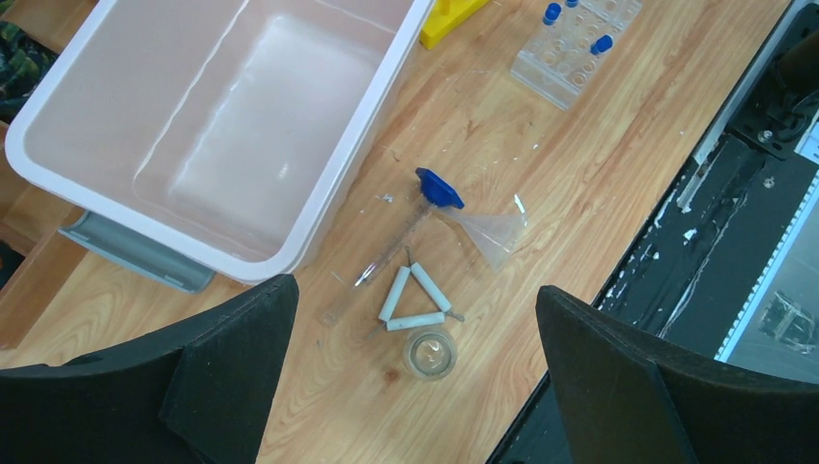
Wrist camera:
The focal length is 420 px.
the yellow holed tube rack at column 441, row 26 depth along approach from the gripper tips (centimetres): 38.0
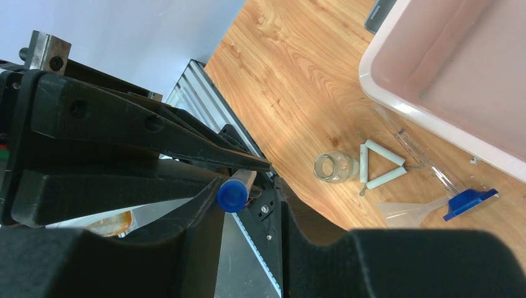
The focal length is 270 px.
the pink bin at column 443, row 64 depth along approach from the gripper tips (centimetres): 20.7
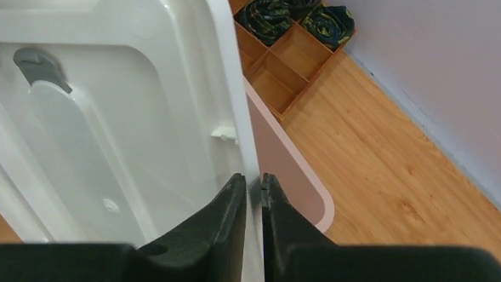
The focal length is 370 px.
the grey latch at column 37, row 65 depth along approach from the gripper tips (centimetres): 6.0
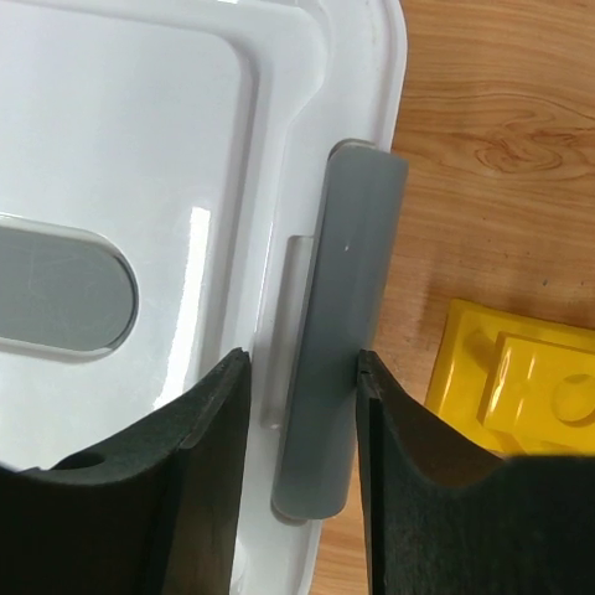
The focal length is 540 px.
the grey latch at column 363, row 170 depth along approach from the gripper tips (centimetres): 3.1
